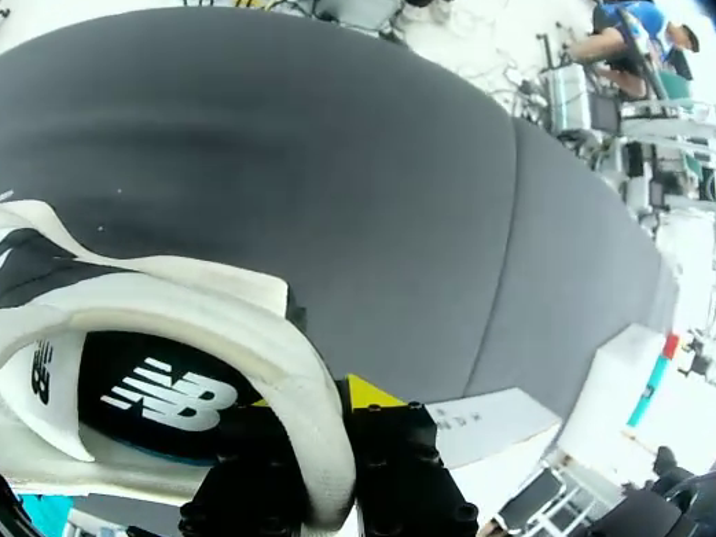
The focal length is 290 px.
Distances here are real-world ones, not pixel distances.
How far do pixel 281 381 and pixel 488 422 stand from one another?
0.34 metres

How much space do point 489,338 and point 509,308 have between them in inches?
1.77

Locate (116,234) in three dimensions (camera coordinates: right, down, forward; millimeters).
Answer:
(-190, -28, 170)

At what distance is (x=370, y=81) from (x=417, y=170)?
0.300 feet

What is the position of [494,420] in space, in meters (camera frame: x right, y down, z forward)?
(0.178, 0.193, 0.306)

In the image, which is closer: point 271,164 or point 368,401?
point 368,401

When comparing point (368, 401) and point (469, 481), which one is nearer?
point (368, 401)

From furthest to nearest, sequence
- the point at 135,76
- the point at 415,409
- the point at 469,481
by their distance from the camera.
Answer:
the point at 469,481 > the point at 135,76 > the point at 415,409

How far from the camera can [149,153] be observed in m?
0.17

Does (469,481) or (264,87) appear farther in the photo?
(469,481)

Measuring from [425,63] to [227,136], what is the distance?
20.1 cm

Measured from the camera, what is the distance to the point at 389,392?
288mm

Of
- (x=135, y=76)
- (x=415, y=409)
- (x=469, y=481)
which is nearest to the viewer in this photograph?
(x=415, y=409)

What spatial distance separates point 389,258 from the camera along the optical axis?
0.26m

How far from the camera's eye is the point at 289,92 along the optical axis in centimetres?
19.7

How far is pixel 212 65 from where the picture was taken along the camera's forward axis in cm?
16.9

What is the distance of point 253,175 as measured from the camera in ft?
0.66

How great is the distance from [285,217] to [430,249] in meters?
0.14

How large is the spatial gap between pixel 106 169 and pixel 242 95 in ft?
0.42

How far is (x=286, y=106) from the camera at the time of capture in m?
0.20

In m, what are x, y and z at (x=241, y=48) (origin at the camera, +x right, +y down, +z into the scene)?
(-0.092, -0.183, 0.174)

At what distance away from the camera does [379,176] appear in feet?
0.78

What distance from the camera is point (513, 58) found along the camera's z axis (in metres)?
1.15
